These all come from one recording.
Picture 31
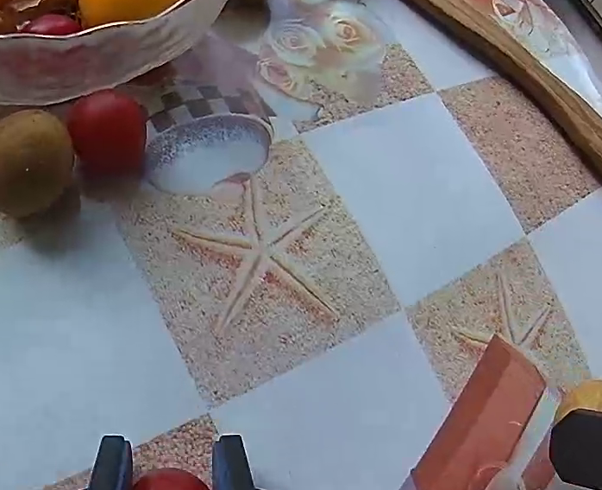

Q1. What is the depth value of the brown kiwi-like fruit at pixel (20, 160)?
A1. approx. 0.118 meters

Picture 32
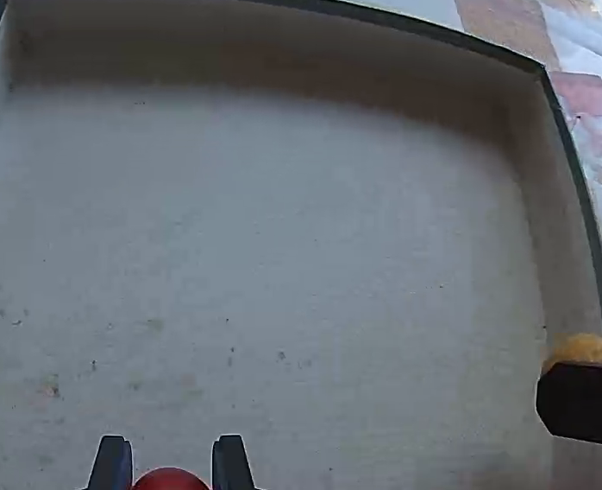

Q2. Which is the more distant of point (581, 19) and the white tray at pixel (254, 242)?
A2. point (581, 19)

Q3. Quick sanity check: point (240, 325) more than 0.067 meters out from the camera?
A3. yes

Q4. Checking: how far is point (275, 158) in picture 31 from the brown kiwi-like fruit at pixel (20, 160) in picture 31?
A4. approx. 0.078 meters

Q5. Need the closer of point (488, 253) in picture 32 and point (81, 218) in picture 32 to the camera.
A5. point (81, 218) in picture 32

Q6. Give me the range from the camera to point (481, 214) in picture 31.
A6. approx. 0.186 meters

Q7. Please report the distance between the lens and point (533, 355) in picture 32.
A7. approx. 0.185 meters

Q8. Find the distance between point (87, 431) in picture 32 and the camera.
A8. approx. 0.131 meters

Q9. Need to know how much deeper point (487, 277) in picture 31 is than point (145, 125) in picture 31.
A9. approx. 0.034 meters

